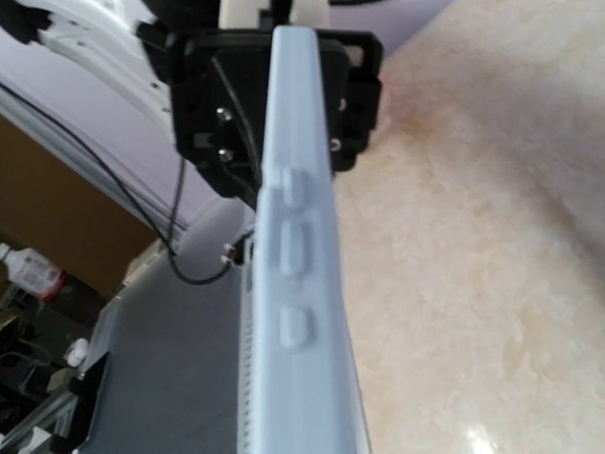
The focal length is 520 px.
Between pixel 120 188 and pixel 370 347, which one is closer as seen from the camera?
pixel 370 347

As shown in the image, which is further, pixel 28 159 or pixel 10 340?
pixel 10 340

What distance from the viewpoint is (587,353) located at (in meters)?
0.25

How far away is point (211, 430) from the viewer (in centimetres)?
45.6

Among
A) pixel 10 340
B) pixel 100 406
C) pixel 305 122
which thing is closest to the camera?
pixel 305 122

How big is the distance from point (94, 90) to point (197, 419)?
51.0cm

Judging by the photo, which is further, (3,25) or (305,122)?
(3,25)

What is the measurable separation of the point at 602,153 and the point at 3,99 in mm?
787

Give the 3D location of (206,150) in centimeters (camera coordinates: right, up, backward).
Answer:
(-4.7, 3.8, -25.2)

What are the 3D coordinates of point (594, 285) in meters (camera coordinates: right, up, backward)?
(0.170, -0.034, -0.275)

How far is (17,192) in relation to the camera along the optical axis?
1482 mm

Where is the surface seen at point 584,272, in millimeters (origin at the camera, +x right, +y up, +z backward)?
(169, -27, -286)

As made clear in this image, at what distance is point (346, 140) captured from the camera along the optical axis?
0.25 m

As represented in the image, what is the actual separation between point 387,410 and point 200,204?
59.1 cm

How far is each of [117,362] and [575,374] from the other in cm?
65.3

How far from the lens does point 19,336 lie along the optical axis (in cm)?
296.7

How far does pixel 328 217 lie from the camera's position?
0.264 ft

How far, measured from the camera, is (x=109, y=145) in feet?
2.58

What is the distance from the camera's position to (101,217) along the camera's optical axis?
1.58 m

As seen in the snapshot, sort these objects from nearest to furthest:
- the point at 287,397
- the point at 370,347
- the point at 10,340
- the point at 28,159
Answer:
the point at 287,397 → the point at 370,347 → the point at 28,159 → the point at 10,340

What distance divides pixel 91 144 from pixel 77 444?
1.486ft

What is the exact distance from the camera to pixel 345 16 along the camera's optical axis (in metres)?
0.69

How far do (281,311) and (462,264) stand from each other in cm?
32.2
